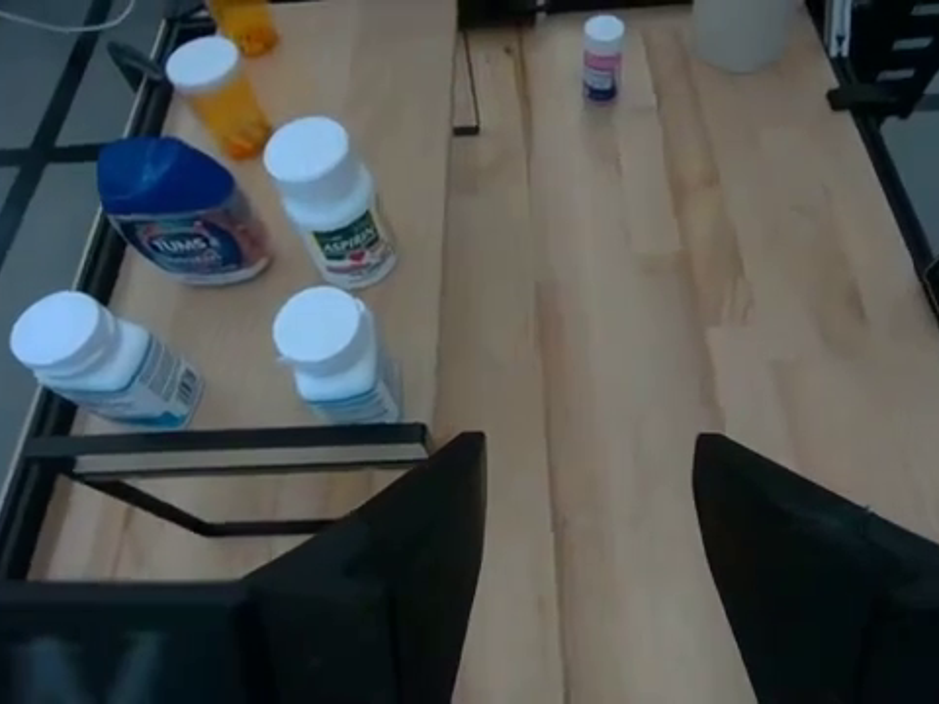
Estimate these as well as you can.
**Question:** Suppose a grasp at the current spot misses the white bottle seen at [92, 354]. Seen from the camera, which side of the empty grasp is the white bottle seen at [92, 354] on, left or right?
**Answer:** left

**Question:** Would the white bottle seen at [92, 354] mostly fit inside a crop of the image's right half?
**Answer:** no

